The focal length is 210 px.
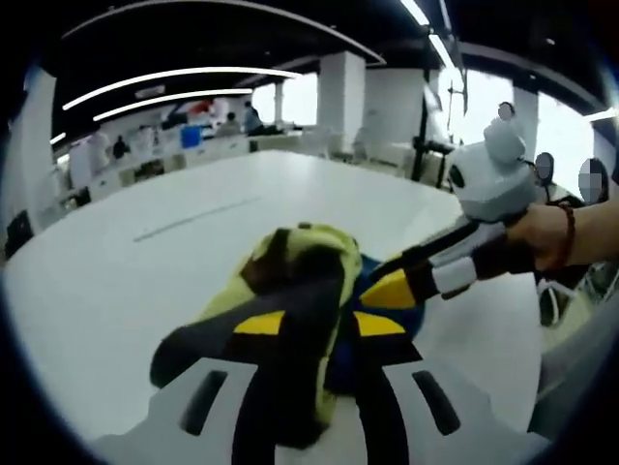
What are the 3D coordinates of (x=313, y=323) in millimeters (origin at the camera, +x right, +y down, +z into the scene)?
(-2, 63, 129)

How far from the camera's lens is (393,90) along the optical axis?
369.3 centimetres

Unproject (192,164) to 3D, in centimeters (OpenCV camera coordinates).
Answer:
(-130.1, -67.6, 179.2)

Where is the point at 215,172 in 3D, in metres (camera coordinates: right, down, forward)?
(-0.370, -0.202, 0.660)

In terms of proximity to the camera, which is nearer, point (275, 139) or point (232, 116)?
point (275, 139)

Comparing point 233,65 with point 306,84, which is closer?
point 233,65

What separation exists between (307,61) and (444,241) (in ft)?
18.35

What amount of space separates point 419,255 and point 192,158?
7.379 ft

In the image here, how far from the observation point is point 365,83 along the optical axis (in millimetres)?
4029

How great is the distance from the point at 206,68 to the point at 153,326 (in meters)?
5.34

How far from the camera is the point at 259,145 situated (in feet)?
8.63

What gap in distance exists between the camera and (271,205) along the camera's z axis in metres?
0.41

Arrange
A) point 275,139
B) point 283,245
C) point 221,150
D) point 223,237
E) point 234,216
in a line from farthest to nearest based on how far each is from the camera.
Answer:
point 275,139 → point 221,150 → point 234,216 → point 223,237 → point 283,245

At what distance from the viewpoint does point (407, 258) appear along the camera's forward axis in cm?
16.6

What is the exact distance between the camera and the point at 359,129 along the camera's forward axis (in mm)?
3963

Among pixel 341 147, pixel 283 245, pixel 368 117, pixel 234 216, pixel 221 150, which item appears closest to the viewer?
pixel 283 245

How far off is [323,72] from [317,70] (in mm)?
857

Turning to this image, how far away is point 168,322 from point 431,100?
98.4 centimetres

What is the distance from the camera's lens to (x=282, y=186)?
511mm

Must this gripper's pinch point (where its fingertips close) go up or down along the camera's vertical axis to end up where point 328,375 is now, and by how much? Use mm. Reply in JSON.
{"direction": "down", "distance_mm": 54}

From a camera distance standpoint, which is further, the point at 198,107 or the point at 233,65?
the point at 198,107

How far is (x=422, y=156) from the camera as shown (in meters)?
0.76

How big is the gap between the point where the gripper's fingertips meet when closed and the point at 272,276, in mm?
77

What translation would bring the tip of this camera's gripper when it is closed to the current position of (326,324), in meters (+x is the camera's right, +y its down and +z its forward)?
(0.009, 0.015, 0.007)

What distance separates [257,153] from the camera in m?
0.99

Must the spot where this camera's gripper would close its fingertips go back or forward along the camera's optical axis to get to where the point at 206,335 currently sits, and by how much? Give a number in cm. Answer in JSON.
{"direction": "back", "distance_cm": 2.3}

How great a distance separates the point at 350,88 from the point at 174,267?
448.0 cm
